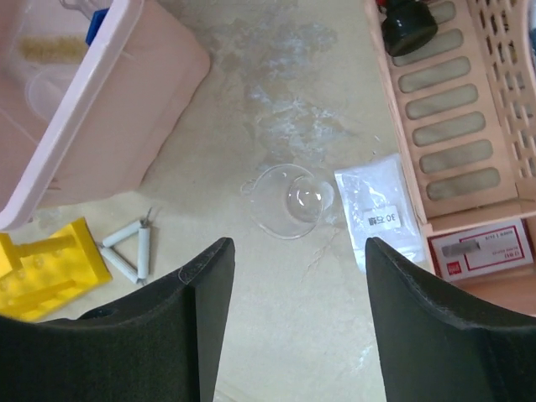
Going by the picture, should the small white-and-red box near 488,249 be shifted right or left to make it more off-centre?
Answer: right
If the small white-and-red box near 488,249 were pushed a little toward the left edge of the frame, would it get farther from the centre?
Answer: no
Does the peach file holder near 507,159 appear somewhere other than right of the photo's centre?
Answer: no
